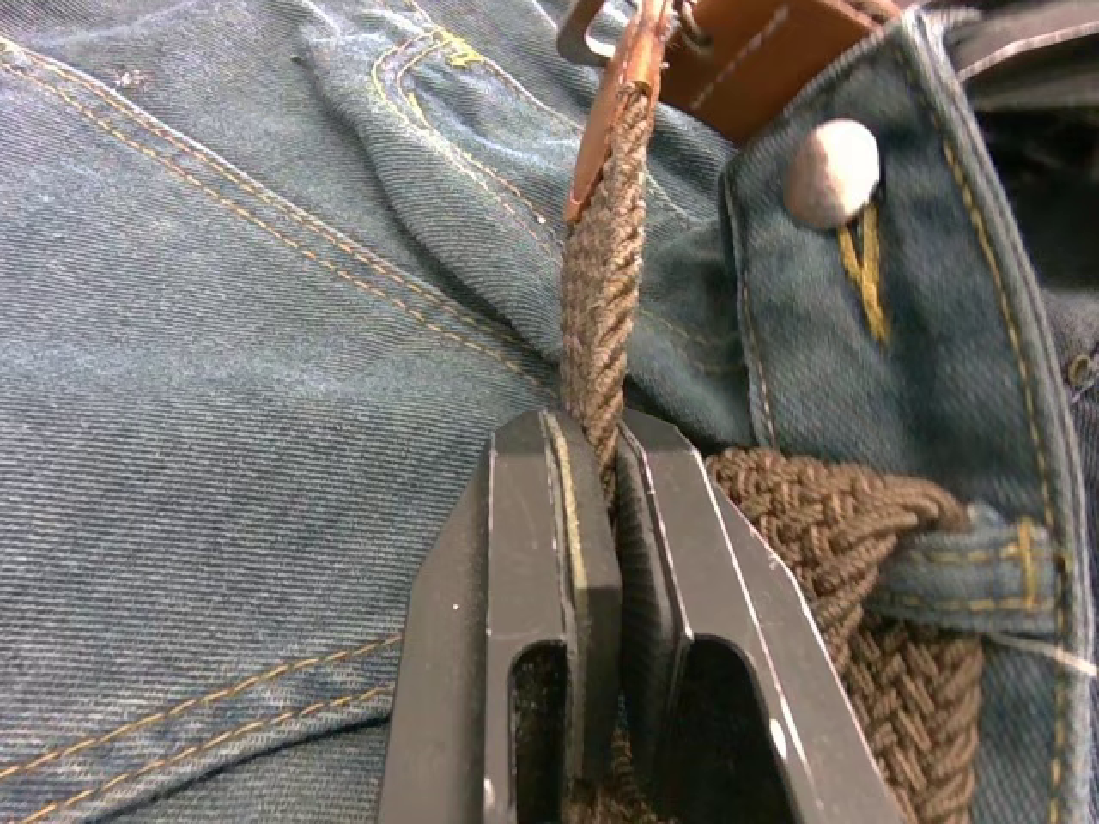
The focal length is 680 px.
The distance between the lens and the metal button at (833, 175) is 11 centimeters.
